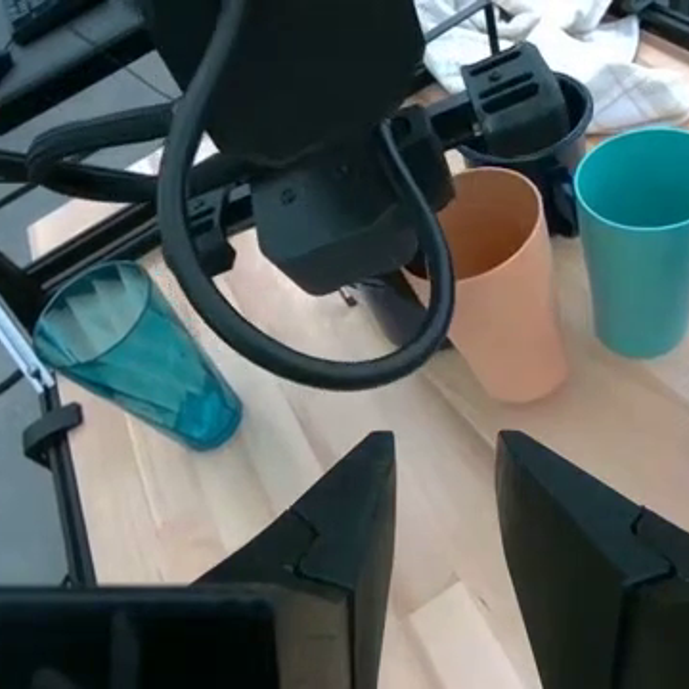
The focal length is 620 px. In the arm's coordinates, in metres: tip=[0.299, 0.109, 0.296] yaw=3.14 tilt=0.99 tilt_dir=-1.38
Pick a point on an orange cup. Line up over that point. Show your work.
Orange cup: pixel (500, 278)
Where the gripper would land: (569, 678)
Offset right in the image ≈ 0.002 m
Offset up in the image ≈ 0.145 m
Image right, in the arm's axes = (cos(yaw), sin(yaw)) = (cos(3.14), sin(3.14)) = (-1.000, 0.002)
Image up, in the arm's axes = (-sin(yaw), cos(yaw)) = (-0.002, -1.000)
Move = offset right · image right + offset up · image up = 0.002 · (-1.000, 0.002) + 0.145 · (-0.002, -1.000) = (-0.002, -0.145) m
Target = tip + move = (0.299, 0.109) + (-0.002, -0.145) = (0.297, -0.036) m
Length of the move = √((-0.002)² + (-0.145)²) = 0.145 m
Already lined up (within 0.02 m)? 0.145 ≥ 0.02, so no
